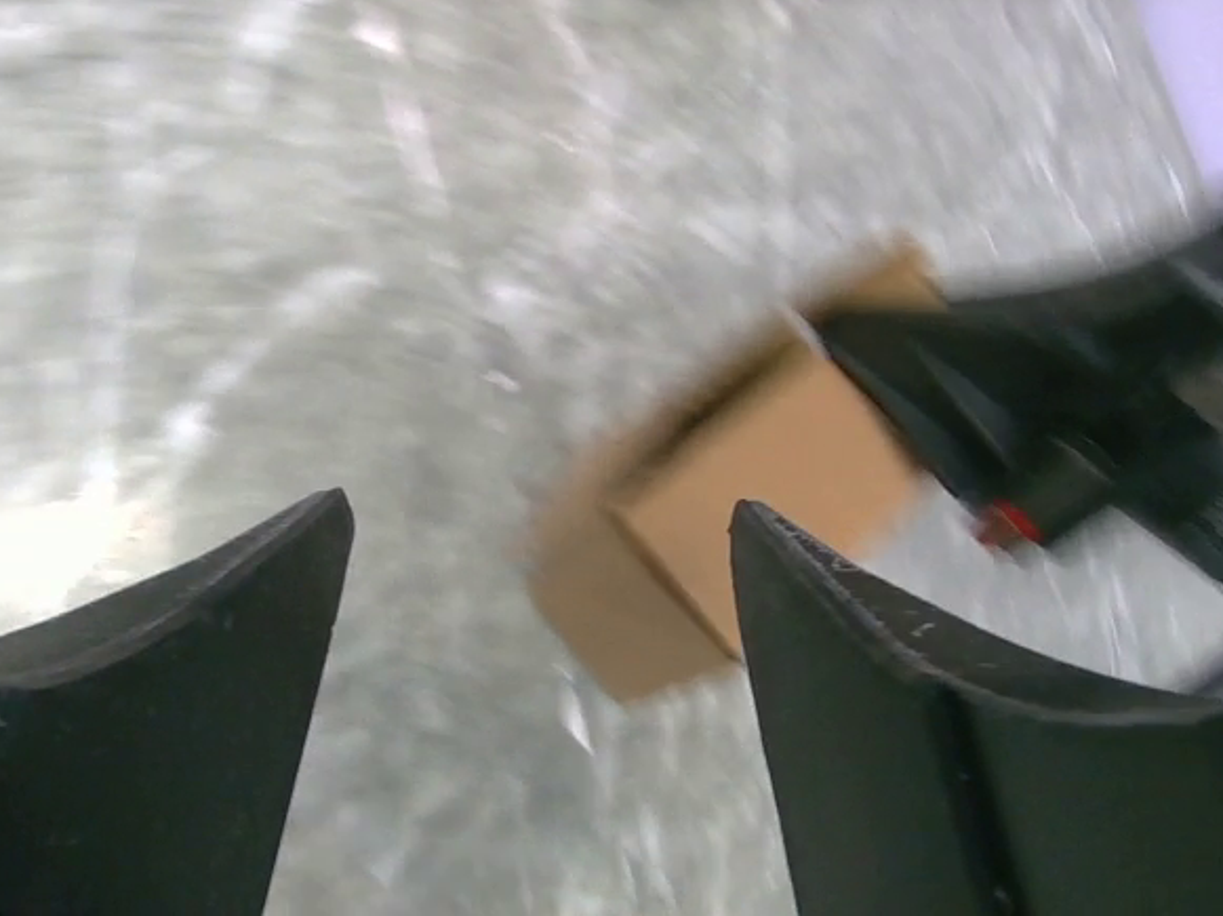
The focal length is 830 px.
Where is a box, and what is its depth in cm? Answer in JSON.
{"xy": [630, 546], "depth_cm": 24.7}
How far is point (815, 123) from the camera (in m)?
0.456
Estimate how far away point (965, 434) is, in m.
0.256
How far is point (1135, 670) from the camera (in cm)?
46.1
